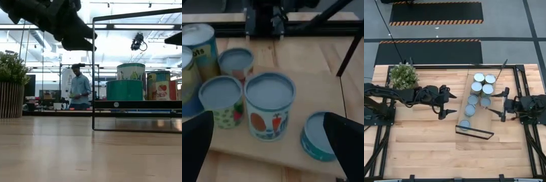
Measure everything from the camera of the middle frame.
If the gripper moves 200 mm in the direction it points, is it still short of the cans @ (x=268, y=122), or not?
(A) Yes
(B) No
B
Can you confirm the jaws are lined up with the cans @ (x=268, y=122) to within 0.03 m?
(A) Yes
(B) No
B
